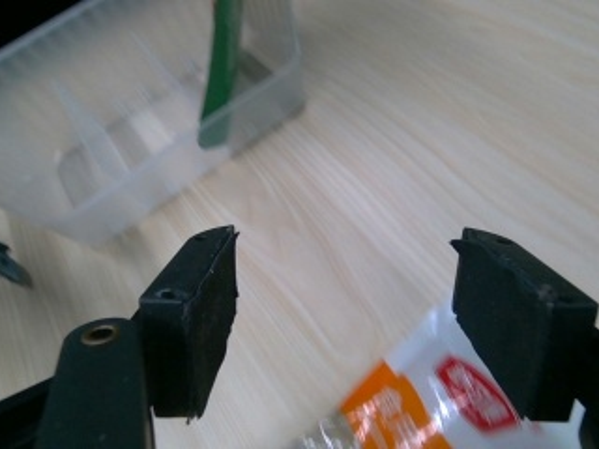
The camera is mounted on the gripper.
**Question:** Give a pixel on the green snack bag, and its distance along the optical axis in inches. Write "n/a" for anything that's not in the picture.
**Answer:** n/a

